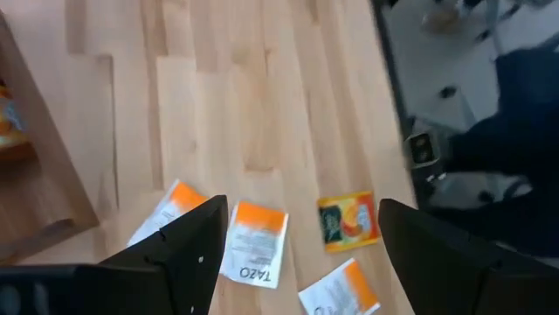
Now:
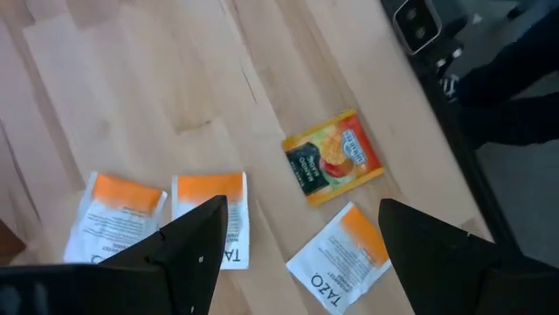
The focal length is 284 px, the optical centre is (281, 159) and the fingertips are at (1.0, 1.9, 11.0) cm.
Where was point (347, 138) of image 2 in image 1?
[361, 210]
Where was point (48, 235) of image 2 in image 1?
[121, 220]
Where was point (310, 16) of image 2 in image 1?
[354, 119]
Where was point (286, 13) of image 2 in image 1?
[340, 113]
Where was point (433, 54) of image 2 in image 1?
[426, 172]
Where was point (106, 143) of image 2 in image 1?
[191, 160]
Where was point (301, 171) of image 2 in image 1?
[326, 224]
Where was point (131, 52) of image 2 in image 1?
[229, 101]
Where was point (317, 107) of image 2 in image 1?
[346, 182]
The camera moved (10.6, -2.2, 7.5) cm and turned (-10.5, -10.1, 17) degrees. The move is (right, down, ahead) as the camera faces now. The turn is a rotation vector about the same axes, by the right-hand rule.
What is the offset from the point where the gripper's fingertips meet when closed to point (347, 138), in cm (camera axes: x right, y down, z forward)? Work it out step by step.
Match in image 1: (361, 210)
Lens distortion: small
Without the rotation = (361, 210) rotated by (10.5, 10.1, -17) degrees = (422, 125)
Parallax in x = 422 - 347 = 75 px
Pixels from centre = 422 - 281 = 141 px
Depth = (focal length * move right - pixels from centre * move ahead) / parallax = (284 * 10.6 - 141 * 7.5) / 75 = (3010.4 - 1057.5) / 75 = 1952.9 / 75 = 26.0 cm
Right of the camera = (x - centre x) * depth / focal length = (347 - 281) * 26.0 / 284 = 6.0 cm
Down from the camera = (y - centre y) * depth / focal length = (138 - 159) * 26.0 / 284 = -1.9 cm
Offset = (right, down, depth) - fingertips = (6.0, -1.9, 26.0) - (1.0, 1.9, 11.0) = (5.0, -3.8, 15.0) cm
Would the fingertips close on that exact spot? no
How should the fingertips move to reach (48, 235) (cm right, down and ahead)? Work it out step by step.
Match in image 1: (121, 220)
Lens distortion: small
Without the rotation = (121, 220) rotated by (10.5, 10.1, -17) degrees = (199, 198)
Parallax in x = 199 - 48 = 151 px
Pixels from centre = 199 - 281 = -82 px
Depth = (focal length * move right - pixels from centre * move ahead) / parallax = (284 * 10.6 - (-82) * 7.5) / 151 = (3010.4 - (-615)) / 151 = 3625.4 / 151 = 24.0 cm
Right of the camera ≈ -20.0 cm
Down from the camera ≈ 6.5 cm
Offset = (right, down, depth) - fingertips = (-20.0, 6.5, 24.0) - (1.0, 1.9, 11.0) = (-21.0, 4.6, 13.0) cm
Would the fingertips close on that exact spot? no
